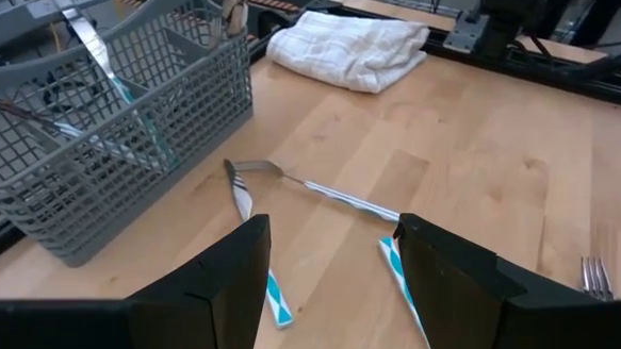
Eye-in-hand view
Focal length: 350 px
**Question:** Please report the distance between the lens and the surface at <584, 25>.
**Answer:** 126.7 cm.

**Question:** Do you think the surface at <363, 118> or the surface at <435, 323> is closer to the camera?
**Answer:** The surface at <435, 323>.

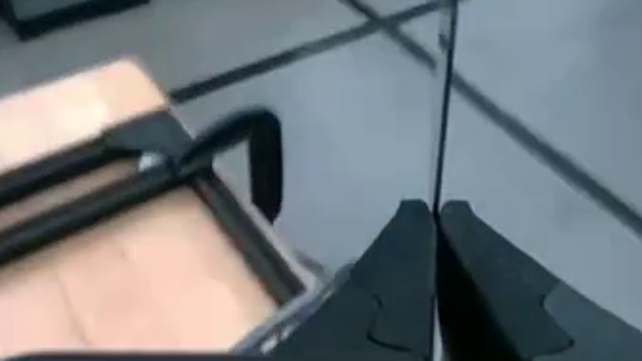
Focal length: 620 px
**Question:** Please report the distance between the lens and the surface at <121, 297>.
**Answer:** 44.6 cm.

**Question:** Do you think the surface at <344, 21> or the surface at <534, 253> is closer to the camera?
**Answer:** The surface at <534, 253>.

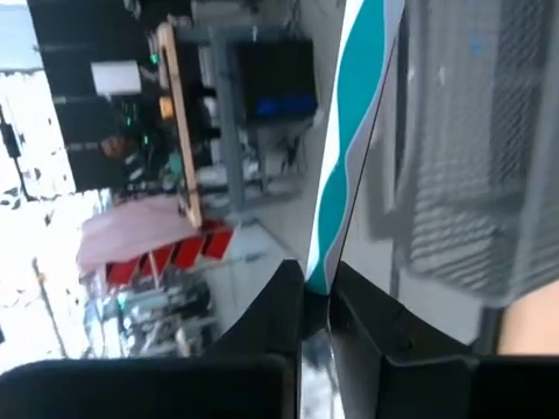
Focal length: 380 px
**Question:** Please report the distance between the lens and the surface at <146, 201>.
**Answer:** 322.8 cm.

**Question:** Do you think the surface at <153, 183> or the surface at <302, 26> is closer to the camera?
**Answer:** The surface at <302, 26>.

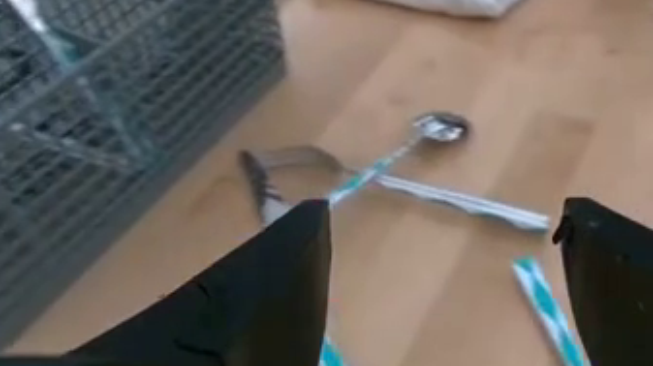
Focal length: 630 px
**Question:** Please report the distance between the lens and the surface at <376, 136>.
**Answer:** 48.1 cm.

**Question:** Do you think the surface at <152, 97> or the surface at <508, 64> is closer to the camera?
**Answer:** The surface at <152, 97>.

